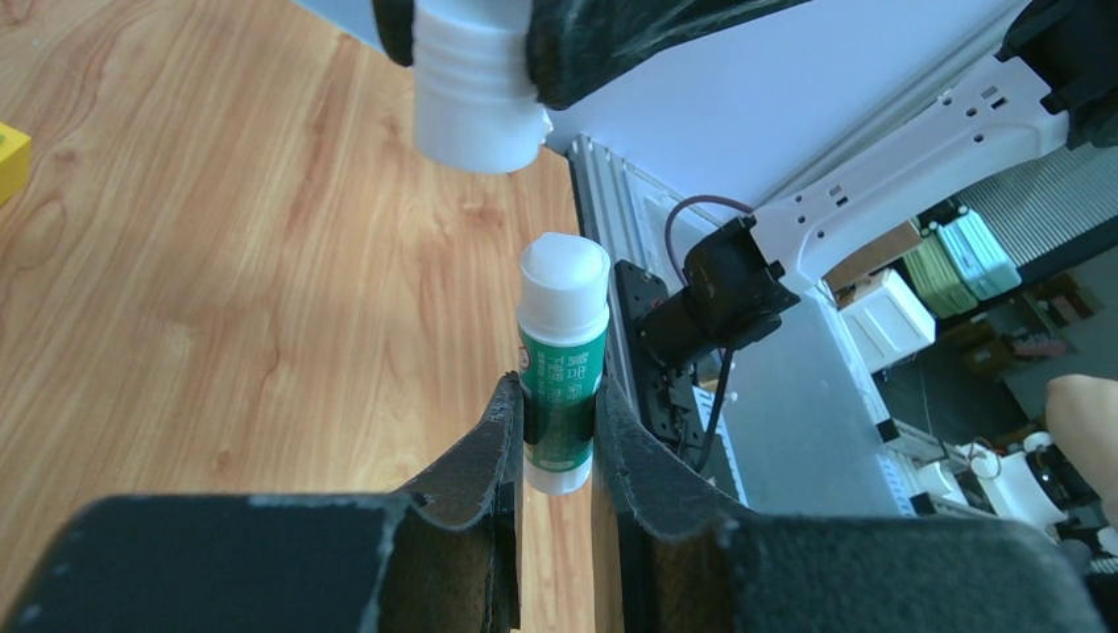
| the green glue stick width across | 1.8 centimeters. |
